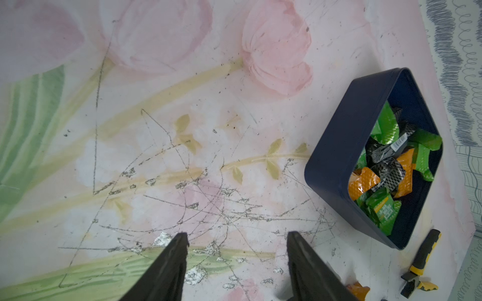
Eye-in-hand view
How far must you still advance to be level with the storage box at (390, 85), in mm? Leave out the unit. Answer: 155
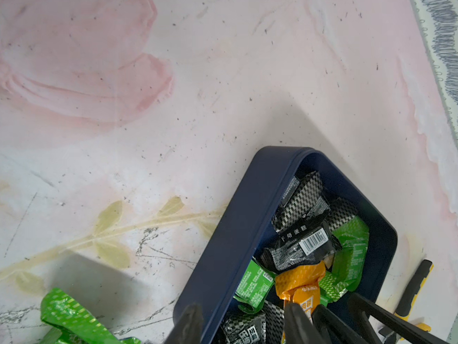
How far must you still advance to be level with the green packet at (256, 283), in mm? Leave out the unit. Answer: 97
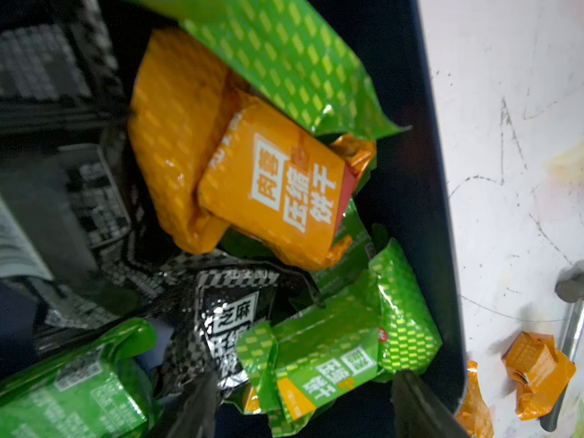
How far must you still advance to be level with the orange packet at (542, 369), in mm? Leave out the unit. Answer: 97
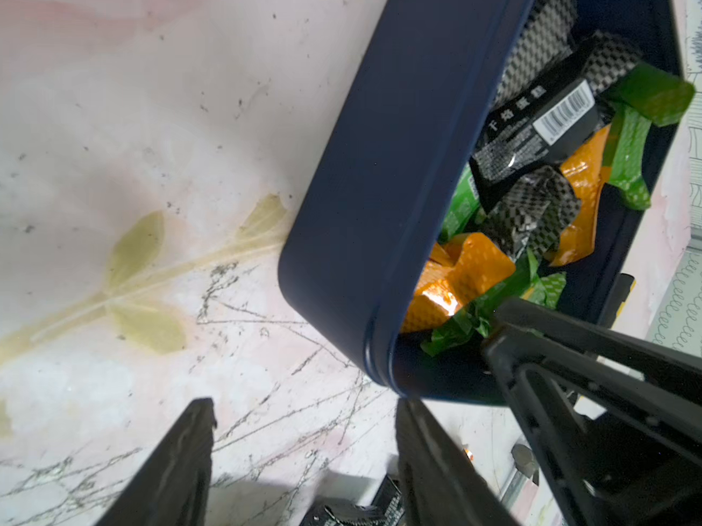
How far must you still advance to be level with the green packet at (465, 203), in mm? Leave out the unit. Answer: 94
